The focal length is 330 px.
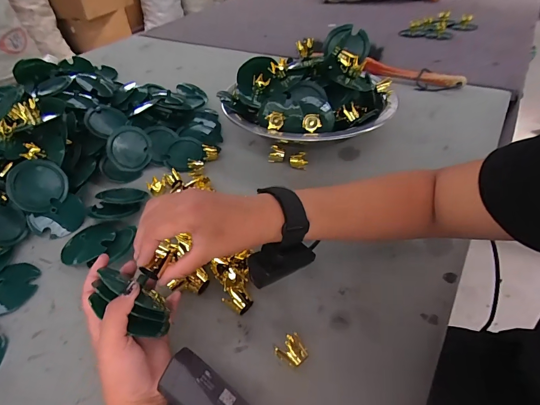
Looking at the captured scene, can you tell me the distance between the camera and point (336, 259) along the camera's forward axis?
42.3 cm

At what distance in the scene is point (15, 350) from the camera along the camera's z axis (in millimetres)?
327

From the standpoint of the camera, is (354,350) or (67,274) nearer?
(354,350)

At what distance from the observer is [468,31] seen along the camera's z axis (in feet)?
3.300

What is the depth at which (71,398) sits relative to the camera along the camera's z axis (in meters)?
0.297

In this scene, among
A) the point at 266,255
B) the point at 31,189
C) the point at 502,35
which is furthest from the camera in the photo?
the point at 502,35

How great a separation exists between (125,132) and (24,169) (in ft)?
0.538

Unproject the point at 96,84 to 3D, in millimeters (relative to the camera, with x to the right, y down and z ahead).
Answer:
(-362, -247, 662)

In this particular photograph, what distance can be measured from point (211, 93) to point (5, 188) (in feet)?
1.777

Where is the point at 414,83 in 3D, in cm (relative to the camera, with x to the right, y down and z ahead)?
(31.5, -26.3, 77.8)

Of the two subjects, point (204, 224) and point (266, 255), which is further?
point (266, 255)

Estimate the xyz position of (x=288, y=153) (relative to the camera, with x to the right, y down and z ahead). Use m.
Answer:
(0.031, -0.085, 0.586)

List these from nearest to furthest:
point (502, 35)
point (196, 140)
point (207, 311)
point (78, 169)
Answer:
1. point (207, 311)
2. point (78, 169)
3. point (196, 140)
4. point (502, 35)

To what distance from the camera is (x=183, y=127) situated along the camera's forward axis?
2.058 feet

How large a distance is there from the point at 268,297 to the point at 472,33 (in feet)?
3.300

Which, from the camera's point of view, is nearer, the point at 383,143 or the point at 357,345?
the point at 357,345

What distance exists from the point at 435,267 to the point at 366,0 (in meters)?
1.279

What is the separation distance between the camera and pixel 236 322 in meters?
0.360

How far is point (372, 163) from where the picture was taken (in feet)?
1.964

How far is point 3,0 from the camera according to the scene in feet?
5.595

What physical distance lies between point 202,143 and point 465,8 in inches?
54.92

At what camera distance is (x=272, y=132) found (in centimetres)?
53.8

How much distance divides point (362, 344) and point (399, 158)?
1.205 ft
